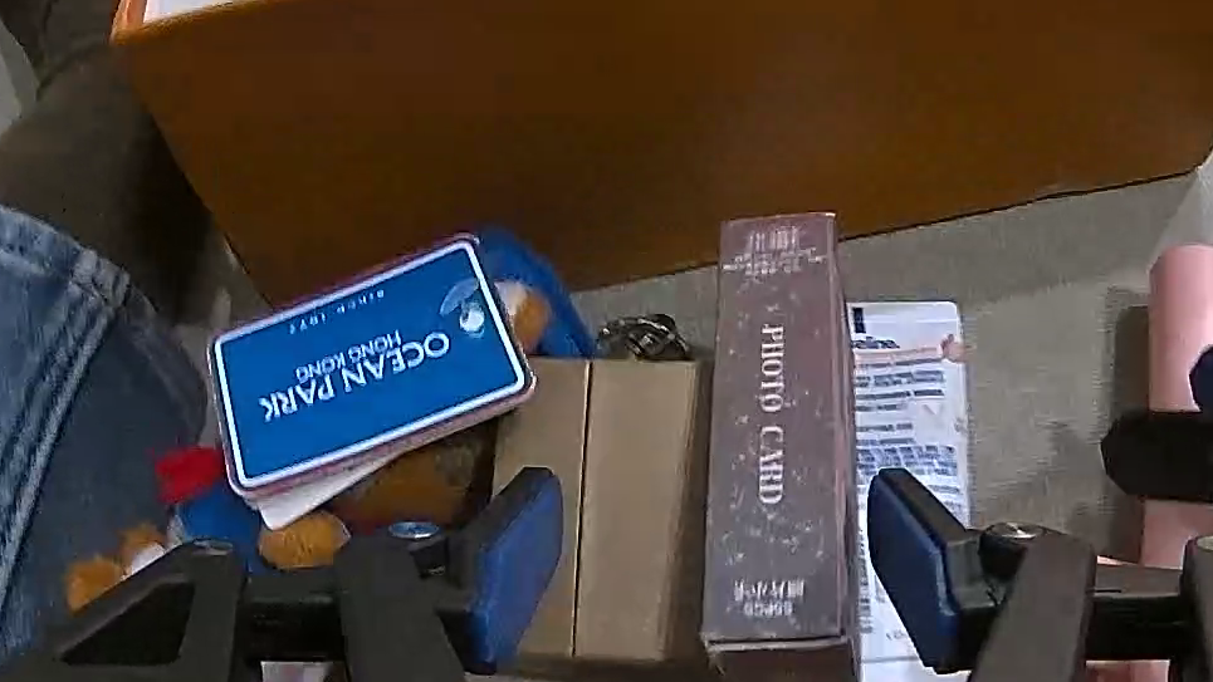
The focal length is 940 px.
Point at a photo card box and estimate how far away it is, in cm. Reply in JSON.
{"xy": [779, 433], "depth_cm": 15.8}
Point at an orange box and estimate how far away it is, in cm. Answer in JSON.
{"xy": [743, 82], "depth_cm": 20.3}
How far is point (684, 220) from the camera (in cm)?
24.2
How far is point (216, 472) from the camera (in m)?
0.18
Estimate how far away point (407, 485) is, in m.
0.17
